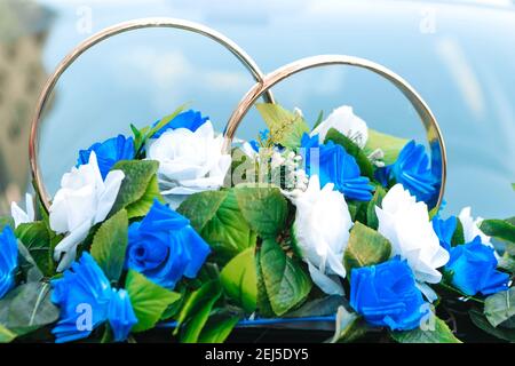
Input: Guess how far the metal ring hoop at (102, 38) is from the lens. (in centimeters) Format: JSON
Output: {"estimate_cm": 115.5}
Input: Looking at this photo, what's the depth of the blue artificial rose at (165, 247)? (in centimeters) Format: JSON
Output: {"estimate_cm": 101.7}
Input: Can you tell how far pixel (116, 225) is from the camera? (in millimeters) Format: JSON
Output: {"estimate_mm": 1028}
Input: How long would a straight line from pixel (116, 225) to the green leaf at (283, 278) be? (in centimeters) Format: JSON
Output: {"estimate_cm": 16.4}
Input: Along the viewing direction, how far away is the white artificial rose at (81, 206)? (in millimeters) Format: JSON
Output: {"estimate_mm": 1058}
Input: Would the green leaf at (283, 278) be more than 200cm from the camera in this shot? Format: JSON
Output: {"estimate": false}
